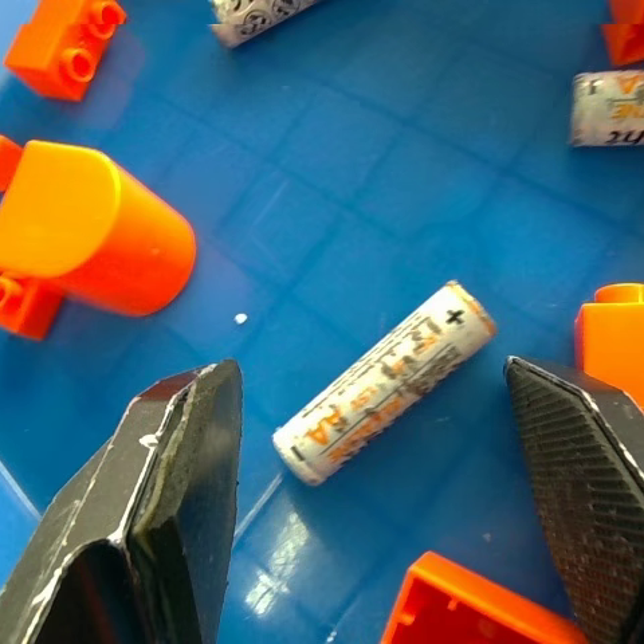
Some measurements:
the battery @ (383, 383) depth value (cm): 10.0
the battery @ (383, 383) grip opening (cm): 1.3
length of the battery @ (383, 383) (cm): 4.7
